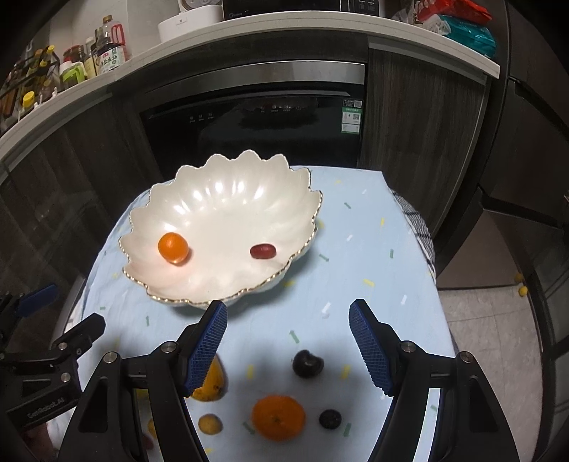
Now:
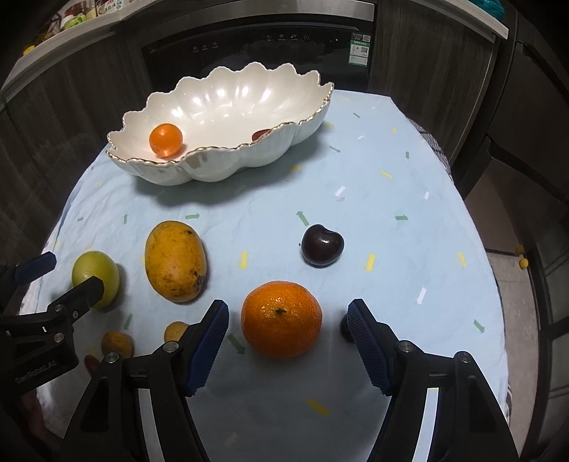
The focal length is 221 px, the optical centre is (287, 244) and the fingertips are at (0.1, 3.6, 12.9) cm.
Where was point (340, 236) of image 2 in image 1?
[320, 359]
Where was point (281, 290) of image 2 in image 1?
[277, 404]
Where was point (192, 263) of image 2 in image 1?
[214, 381]
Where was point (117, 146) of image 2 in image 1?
[129, 255]
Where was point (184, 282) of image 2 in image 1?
[210, 394]
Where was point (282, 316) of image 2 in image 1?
[278, 422]
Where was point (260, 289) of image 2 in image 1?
[262, 402]
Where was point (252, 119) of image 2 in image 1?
[249, 220]
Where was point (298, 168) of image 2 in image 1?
[291, 284]
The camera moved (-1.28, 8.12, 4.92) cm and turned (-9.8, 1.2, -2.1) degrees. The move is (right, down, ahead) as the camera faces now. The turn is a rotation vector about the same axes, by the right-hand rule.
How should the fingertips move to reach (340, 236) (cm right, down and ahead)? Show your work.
Same point in image 1: (320, 359)
Lens distortion: too large to triangulate
Estimated depth ~ 15.0 cm
Right of the camera = (x - centre x) * depth / focal length = (340 - 287) * 15.0 / 221 = 3.6 cm
Down from the camera = (y - centre y) * depth / focal length = (236 - 244) * 15.0 / 221 = -0.5 cm
From the fingertips = (right, down, depth) - fingertips = (3.6, -0.5, 15.0) - (0.1, 3.6, 12.9) = (3.5, -4.1, 2.1) cm
Between the fingers? no
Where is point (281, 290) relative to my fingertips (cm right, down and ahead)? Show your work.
Same point in image 1: (277, 404)
Lens distortion: too large to triangulate
Estimated depth ~ 11.7 cm
Right of the camera = (x - centre x) * depth / focal length = (281 - 287) * 11.7 / 221 = -0.3 cm
Down from the camera = (y - centre y) * depth / focal length = (290 - 244) * 11.7 / 221 = 2.4 cm
From the fingertips = (right, down, depth) - fingertips = (-0.3, 2.4, 11.7) - (0.1, 3.6, 12.9) = (-0.4, -1.2, -1.2) cm
Between the fingers? maybe
